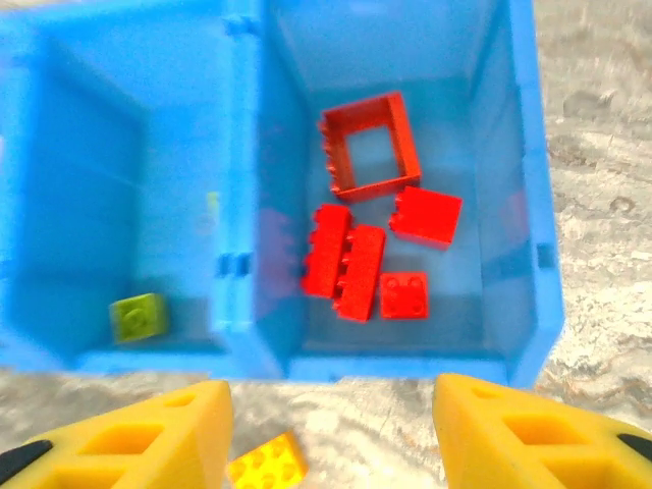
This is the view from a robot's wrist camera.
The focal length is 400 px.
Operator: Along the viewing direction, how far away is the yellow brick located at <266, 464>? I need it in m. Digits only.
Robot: 0.273
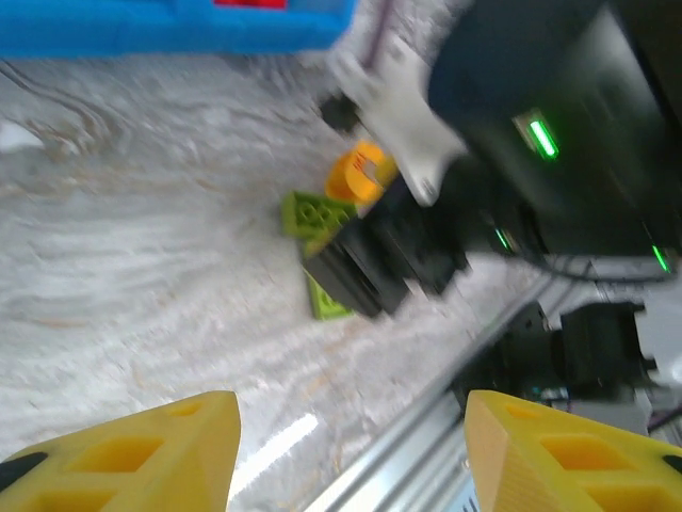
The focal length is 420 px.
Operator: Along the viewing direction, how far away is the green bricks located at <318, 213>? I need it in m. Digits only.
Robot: 0.337
